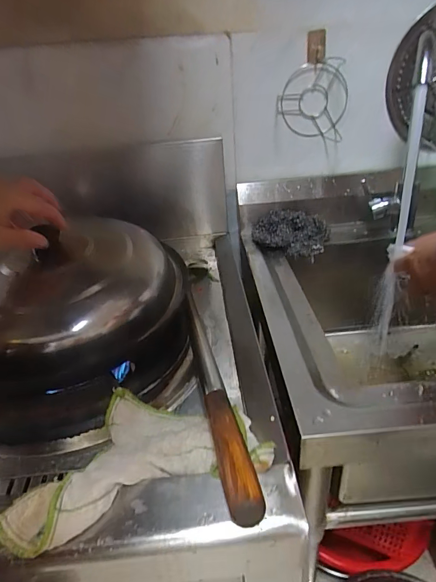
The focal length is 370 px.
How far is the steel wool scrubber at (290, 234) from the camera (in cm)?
77.0
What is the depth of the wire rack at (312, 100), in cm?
74.6
